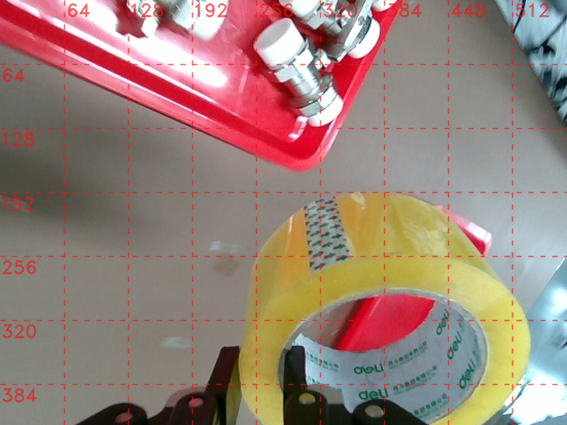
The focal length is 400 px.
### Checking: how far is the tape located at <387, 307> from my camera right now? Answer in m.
Approximately 0.655 m.

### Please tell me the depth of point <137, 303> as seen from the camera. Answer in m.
Close to 0.419 m.

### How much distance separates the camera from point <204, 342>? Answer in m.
Roughly 0.492 m from the viewpoint.

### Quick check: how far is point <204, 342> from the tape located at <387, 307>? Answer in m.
About 0.315 m, straight-line.

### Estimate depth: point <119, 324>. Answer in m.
The camera is 0.419 m from point <119, 324>.

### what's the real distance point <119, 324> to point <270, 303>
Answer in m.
I'd say 0.341 m.

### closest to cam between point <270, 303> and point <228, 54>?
Point <270, 303> is the nearer one.

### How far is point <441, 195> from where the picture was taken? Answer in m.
0.633 m or so.

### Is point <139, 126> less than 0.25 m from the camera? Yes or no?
no

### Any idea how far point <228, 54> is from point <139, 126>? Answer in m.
I'd say 0.102 m.

